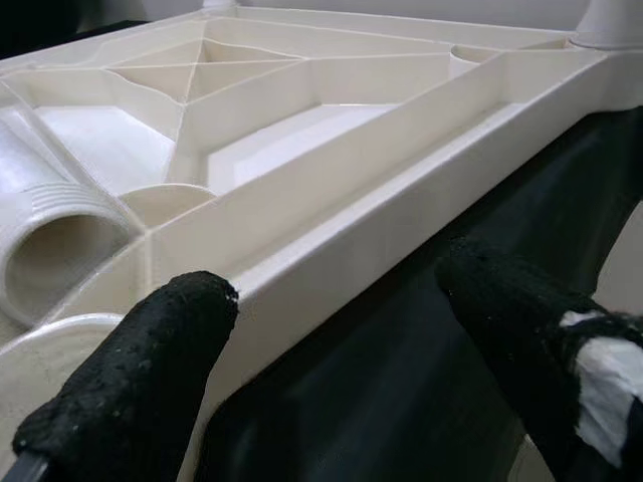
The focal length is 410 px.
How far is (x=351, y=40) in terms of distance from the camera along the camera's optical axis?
357 millimetres

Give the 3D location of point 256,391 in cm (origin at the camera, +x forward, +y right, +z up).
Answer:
(12.9, -2.2, -4.7)

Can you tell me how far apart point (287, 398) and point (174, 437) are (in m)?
0.06

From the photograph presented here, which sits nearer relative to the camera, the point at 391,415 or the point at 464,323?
the point at 464,323

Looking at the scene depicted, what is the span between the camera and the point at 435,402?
0.12 meters

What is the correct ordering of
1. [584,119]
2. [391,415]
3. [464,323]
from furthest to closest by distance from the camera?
1. [584,119]
2. [391,415]
3. [464,323]

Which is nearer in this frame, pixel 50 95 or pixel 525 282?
pixel 525 282

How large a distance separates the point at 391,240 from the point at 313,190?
4.4cm

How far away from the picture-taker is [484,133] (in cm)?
16.7

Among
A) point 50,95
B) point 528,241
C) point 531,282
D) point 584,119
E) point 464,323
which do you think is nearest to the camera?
point 531,282

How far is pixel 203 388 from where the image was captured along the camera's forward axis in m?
0.09

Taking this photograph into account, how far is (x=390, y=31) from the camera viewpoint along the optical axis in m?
0.34

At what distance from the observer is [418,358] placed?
13.5 centimetres

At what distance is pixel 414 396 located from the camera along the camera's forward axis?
0.13m

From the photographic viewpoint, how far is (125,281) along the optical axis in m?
0.12

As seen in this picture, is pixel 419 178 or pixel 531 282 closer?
pixel 531 282

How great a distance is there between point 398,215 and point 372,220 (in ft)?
0.05

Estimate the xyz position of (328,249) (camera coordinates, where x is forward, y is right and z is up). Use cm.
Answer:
(12.5, 0.0, -0.3)

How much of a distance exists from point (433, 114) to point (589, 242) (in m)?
0.10

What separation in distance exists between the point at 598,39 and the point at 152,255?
9.81 inches

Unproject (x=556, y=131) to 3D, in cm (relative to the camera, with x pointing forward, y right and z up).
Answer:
(21.7, 12.1, 5.8)

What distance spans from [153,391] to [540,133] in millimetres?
208

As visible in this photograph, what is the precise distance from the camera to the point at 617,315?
6.3 centimetres
